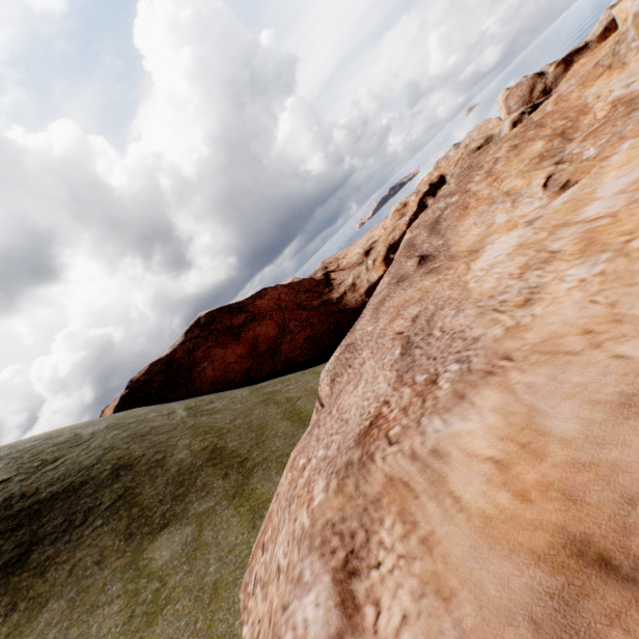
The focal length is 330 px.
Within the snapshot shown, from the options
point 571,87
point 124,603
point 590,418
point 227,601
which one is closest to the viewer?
point 590,418

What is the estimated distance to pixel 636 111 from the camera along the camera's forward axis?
13.9 m

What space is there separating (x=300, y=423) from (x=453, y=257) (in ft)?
32.4

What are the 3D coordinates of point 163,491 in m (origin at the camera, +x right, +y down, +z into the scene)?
(-5.47, 6.03, 11.52)

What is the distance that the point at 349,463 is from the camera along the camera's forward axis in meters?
5.97

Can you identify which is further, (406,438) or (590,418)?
(406,438)

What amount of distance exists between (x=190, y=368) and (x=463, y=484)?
23579mm

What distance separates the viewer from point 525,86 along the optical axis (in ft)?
164

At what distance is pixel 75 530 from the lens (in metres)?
11.0

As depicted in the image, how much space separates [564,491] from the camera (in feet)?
12.0

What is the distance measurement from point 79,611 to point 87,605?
19cm

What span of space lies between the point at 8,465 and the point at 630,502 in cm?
2124

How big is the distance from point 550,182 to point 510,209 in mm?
1727

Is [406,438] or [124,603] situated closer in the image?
[406,438]

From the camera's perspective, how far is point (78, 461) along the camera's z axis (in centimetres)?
1420

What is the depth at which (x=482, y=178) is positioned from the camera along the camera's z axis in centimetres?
2014

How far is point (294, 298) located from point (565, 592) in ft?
97.5

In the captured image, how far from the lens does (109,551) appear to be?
32.5ft

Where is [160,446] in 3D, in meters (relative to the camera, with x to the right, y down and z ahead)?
(-6.80, 5.44, 14.05)

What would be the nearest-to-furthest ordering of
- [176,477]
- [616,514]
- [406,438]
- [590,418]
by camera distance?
[616,514] → [590,418] → [406,438] → [176,477]

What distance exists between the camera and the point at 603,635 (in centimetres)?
269

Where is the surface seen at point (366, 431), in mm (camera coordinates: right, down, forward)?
(950, 2254, 6674)

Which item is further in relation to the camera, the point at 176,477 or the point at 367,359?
the point at 176,477
